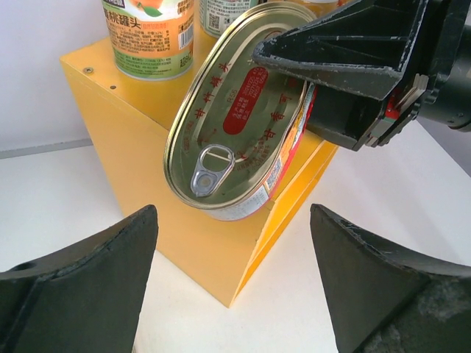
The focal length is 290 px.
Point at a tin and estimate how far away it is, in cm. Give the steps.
Position in the image: (151, 31)
Opposite edges: (110, 40), (193, 40)
Size in the image = 193 - 110 = 83 px
Physical size ~ 6.9 cm
Depth = focal length * physical size / size in the image = 290 * 6.9 / 83 = 24.1 cm
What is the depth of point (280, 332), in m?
0.47
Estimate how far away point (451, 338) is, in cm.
5.7
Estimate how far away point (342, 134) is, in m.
0.21
